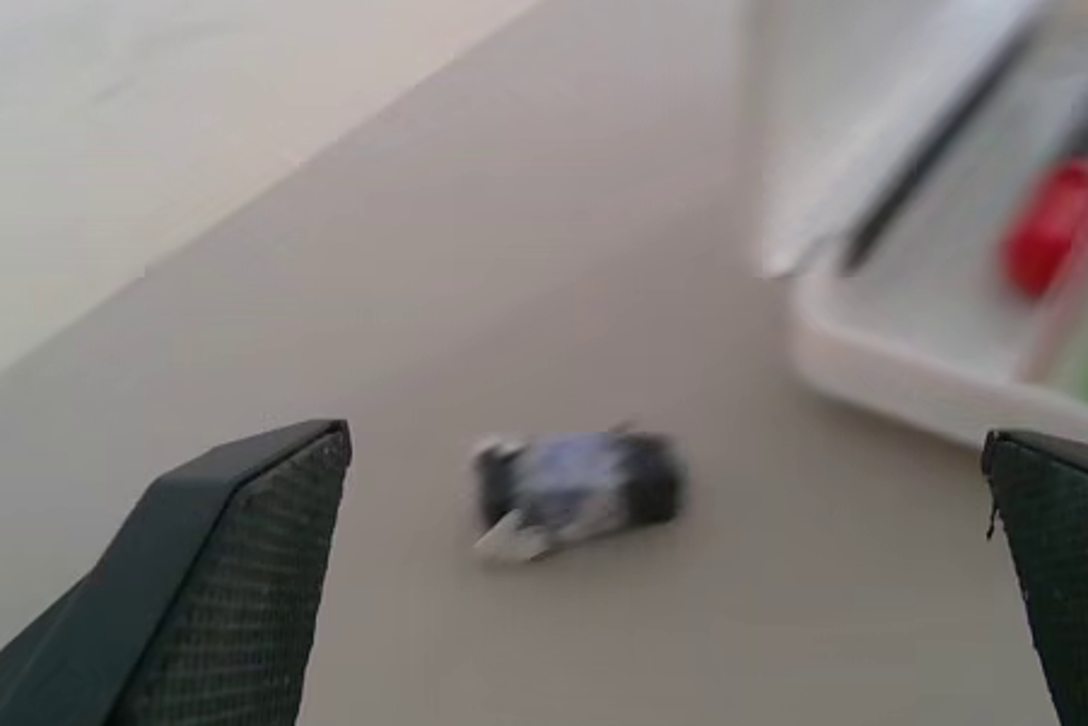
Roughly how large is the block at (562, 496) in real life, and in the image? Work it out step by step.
True size ≈ 4.1 cm
Edge pixels: (475, 503), (684, 487)
Size in pixels = √((684 - 475)² + (503 - 487)²) = 210 px
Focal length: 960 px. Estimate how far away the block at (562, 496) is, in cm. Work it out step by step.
Depth = focal length × true size / size in pixels = 960 × 4.1 / 210 = 18.7 cm
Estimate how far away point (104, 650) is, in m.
0.060
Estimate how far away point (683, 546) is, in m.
0.177
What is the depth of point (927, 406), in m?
0.189
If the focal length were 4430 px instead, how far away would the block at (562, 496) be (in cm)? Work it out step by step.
Depth = focal length × true size / size in pixels = 4430 × 4.1 / 210 = 86.5 cm
